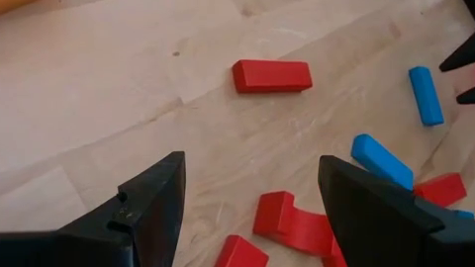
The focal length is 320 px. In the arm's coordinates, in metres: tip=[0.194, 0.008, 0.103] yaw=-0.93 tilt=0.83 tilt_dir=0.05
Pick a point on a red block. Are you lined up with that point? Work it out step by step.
Red block: pixel (273, 76)
Where the gripper would land, going straight down: (145, 194)
Gap right in the image ≈ 0.101 m
Gap up in the image ≈ 0.102 m
Image right, in the arm's axes = (cos(yaw), sin(yaw)) = (cos(-0.93), sin(-0.93)) = (0.598, -0.802)
Image up, in the arm's axes = (-sin(yaw), cos(yaw)) = (0.802, 0.598)
Move = gap right * image right + gap up * image up = 0.101 * (0.598, -0.802) + 0.102 * (0.802, 0.598) = (0.142, -0.020) m
New position = tip + move = (0.194, 0.008) + (0.142, -0.020) = (0.336, -0.012) m
Length of the move = sqrt(0.142^2 + (-0.020)^2) = 0.143 m
Lined up (within 0.02 m)? 0.143 >= 0.02, so no
